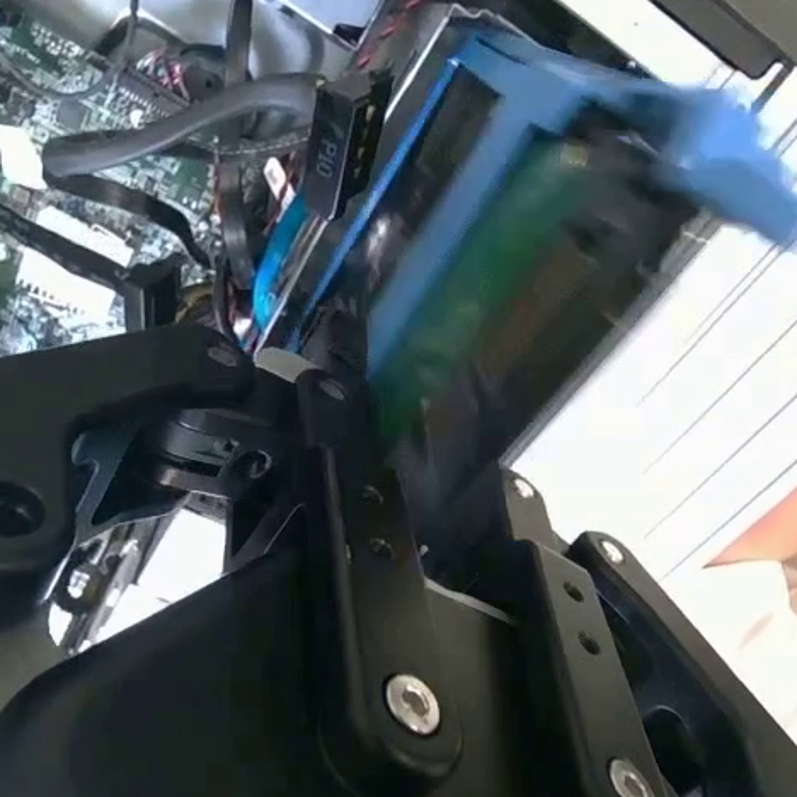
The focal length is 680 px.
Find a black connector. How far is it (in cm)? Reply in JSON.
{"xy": [348, 118], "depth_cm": 10.8}
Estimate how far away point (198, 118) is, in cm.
12.9
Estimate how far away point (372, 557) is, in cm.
7.9
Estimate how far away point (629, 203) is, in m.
0.09
